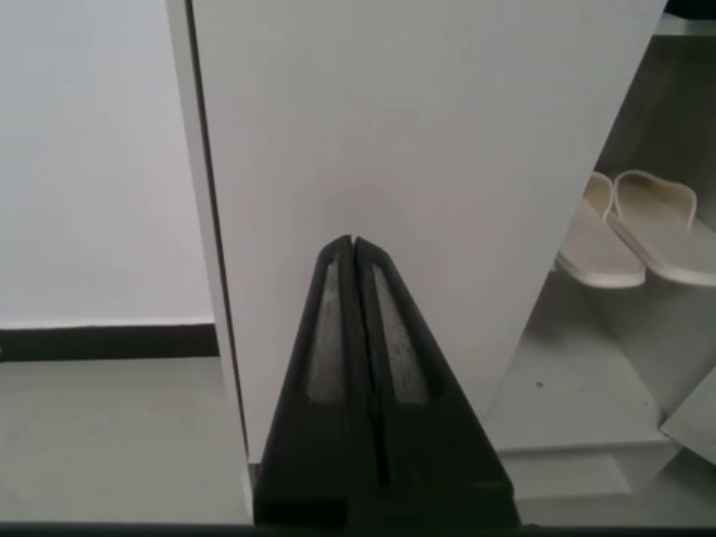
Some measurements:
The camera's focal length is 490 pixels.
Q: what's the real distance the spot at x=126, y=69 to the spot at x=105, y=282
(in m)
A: 0.339
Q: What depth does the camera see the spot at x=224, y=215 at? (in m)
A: 0.325
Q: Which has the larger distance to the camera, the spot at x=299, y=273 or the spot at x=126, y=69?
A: spot at x=126, y=69
